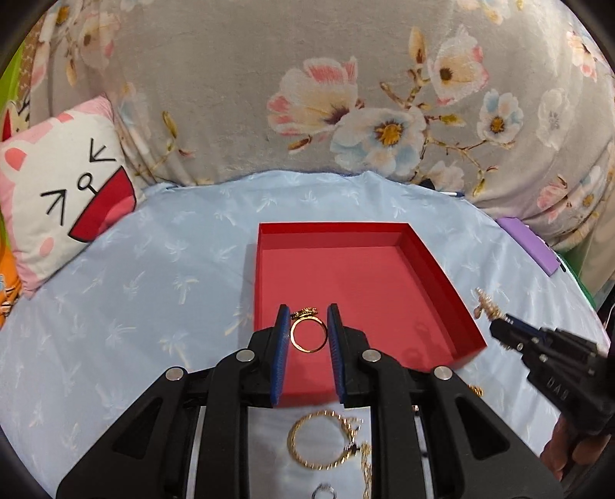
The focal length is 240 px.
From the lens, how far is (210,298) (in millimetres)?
281

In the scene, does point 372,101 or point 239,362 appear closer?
point 239,362

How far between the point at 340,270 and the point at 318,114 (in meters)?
0.314

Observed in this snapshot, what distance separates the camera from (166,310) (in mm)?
256

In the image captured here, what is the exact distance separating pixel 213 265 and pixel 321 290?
0.522 ft

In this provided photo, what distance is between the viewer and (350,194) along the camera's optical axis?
47.6 centimetres

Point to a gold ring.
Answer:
[308, 332]

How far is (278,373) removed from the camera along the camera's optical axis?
0.237 feet

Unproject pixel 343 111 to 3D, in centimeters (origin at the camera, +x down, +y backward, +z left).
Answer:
(-27.9, -41.9, -7.2)

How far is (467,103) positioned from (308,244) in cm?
48.6

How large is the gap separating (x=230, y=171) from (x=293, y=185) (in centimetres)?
15.4

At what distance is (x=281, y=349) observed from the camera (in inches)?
3.31

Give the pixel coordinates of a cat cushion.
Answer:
(60, 184)

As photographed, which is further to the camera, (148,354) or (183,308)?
(183,308)

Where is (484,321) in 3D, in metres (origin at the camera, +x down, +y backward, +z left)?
(0.109, -0.273, -0.267)

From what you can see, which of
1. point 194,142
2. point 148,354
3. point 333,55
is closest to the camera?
point 148,354

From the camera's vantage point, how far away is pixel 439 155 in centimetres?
49.3

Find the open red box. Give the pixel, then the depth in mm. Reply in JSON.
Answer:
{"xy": [346, 269], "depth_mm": 342}

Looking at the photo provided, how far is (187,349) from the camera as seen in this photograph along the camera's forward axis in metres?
0.222

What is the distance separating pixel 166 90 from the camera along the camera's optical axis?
0.335 meters

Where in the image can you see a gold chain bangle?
[326, 441]

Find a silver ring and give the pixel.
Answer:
[324, 488]
